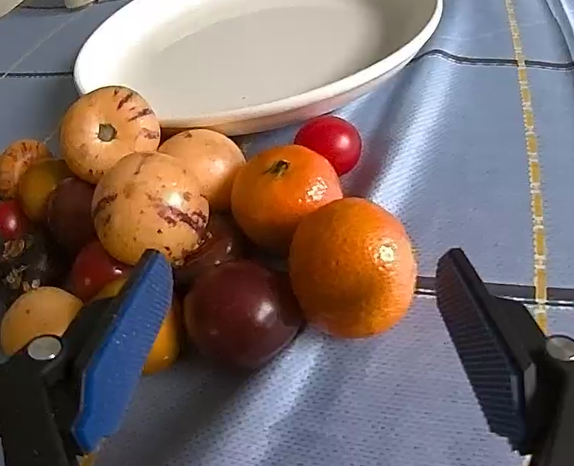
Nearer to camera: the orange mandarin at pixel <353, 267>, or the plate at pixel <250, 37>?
the orange mandarin
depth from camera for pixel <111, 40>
31.7 cm
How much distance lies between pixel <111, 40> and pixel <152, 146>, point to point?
17.6 cm
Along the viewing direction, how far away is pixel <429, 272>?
17.9 cm
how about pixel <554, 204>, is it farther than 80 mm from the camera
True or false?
true
